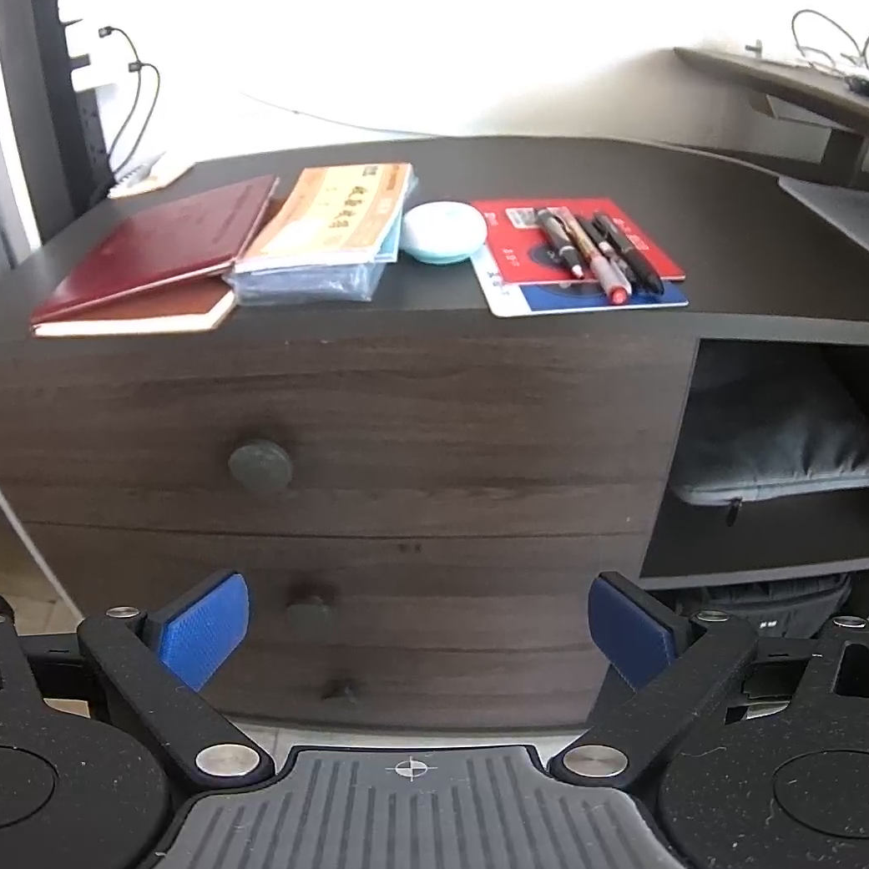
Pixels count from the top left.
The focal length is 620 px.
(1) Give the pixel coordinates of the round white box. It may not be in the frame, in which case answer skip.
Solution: x=443, y=232
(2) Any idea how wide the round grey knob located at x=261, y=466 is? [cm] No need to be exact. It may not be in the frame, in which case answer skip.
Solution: around 5 centimeters
